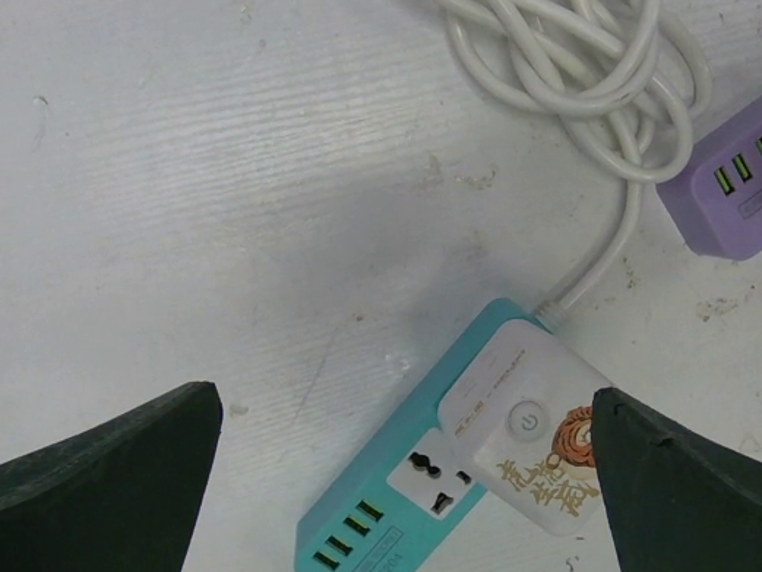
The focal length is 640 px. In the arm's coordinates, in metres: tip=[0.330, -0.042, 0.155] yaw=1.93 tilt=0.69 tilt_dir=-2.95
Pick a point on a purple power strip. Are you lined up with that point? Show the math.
Purple power strip: pixel (732, 223)
Spot straight below the gripper: (375, 298)
Error right in the picture ≈ 0.154 m
Error up in the picture ≈ 0.036 m
Picture right, in the arm's axes = (cos(yaw), sin(yaw)) = (cos(1.93), sin(1.93)) = (-0.352, 0.936)
Picture up, in the arm's axes = (-sin(yaw), cos(yaw)) = (-0.936, -0.352)
Move = error right × picture right + error up × picture up = 0.154 × (-0.352, 0.936) + 0.036 × (-0.936, -0.352) = (-0.088, 0.131) m
New position = tip + move = (0.330, -0.042) + (-0.088, 0.131) = (0.242, 0.089) m
Length of the move = √((-0.088)² + 0.131²) = 0.158 m
Lined up (within 0.02 m)? 0.158 ≥ 0.02, so no
